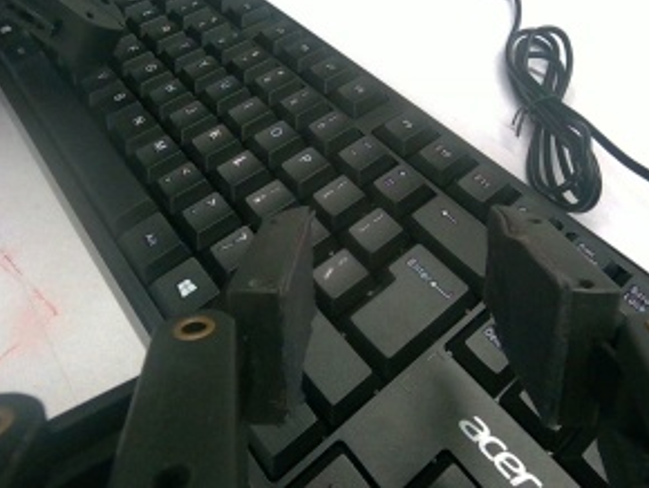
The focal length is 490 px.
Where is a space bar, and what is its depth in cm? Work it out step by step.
Location: (119, 198)
Edges: (63, 153), (96, 131)
Span in pixels = sqrt((96 - 63)^2 + (153 - 131)^2) = 40 px
Actual span: about 1.5 cm
Depth = focal length * actual span / span in pixels = 490 * 1.5 / 40 = 18.4 cm
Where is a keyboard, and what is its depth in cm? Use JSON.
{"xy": [227, 124], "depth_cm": 19.4}
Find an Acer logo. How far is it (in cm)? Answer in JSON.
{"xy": [471, 426], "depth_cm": 12.5}
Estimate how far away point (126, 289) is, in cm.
15.3
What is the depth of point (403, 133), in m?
0.181
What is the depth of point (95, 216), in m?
0.170
